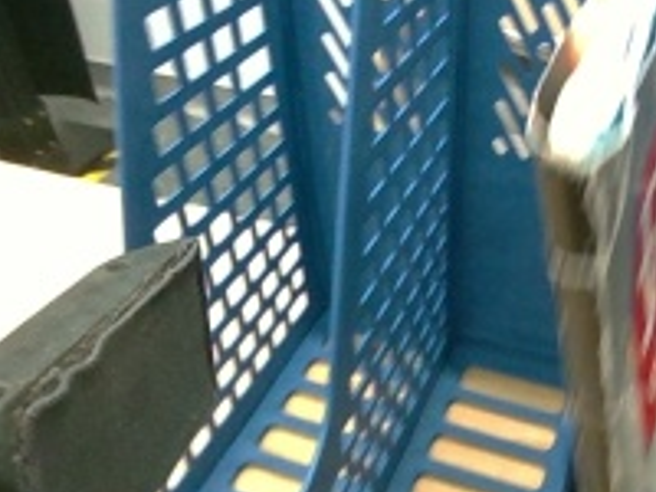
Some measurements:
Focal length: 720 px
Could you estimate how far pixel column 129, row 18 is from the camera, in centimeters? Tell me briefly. The range from the camera to pixel column 129, row 18 is 24.4 cm.
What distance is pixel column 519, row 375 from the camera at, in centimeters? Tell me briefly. Seen from the camera, pixel column 519, row 375 lies at a depth of 38.3 cm.
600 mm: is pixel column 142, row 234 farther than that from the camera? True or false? false
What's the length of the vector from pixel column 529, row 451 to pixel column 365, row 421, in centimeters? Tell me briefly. Pixel column 365, row 421 lies at a distance from pixel column 529, row 451 of about 10.6 cm.
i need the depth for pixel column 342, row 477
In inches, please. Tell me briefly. The distance from the camera to pixel column 342, row 477 is 11.2 in.
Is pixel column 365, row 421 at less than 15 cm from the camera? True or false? false
